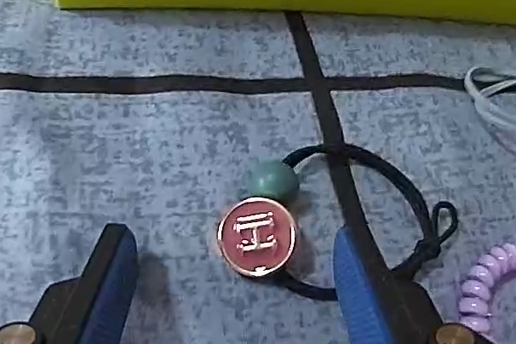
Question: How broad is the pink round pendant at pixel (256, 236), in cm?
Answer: 2.0 cm

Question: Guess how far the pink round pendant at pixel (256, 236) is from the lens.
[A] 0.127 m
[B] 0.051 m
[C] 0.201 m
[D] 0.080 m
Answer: [A]

